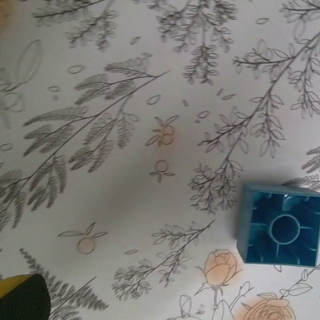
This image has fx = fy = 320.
> Tell me whether the jaws would still fall short of the blue brick at column 281, row 225 once pushed 3in along their axis.
No.
> pointing line of jaws within 2in of the blue brick at column 281, row 225
Yes.
